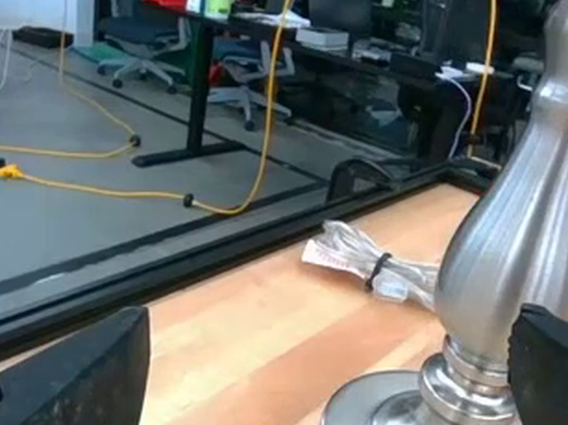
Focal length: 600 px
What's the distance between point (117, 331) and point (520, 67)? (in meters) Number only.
2.39
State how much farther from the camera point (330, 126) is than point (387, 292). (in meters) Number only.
2.86
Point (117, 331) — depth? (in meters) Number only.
0.09
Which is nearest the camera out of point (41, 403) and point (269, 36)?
point (41, 403)
